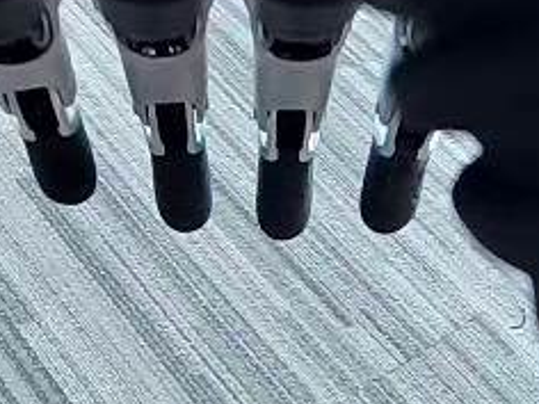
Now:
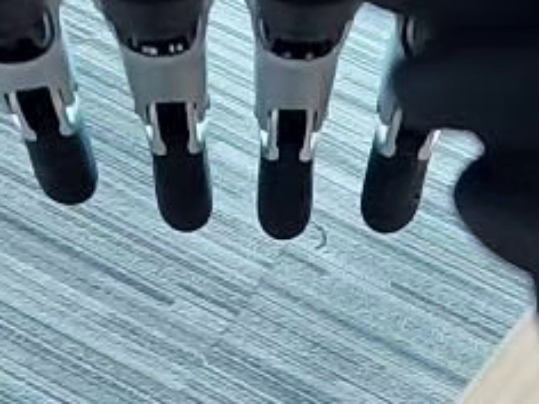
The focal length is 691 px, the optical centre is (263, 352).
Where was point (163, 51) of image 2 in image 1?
on the gripper
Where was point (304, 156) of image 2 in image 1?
on the gripper
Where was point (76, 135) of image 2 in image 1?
on the gripper
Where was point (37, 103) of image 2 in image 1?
on the gripper
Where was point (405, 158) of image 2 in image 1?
on the gripper
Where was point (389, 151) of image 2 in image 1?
on the gripper
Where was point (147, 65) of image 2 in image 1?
on the gripper
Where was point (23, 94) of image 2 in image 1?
on the gripper
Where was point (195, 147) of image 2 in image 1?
on the gripper
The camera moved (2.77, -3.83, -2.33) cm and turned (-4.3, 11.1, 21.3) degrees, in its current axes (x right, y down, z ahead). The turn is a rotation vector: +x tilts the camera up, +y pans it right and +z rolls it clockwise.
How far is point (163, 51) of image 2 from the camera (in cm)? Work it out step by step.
In image 1: it moves with the camera, so can't triangulate
Depth by eye ~ 13.1 cm
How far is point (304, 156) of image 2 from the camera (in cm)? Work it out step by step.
In image 1: it moves with the camera, so can't triangulate
Depth by eye ~ 16.9 cm
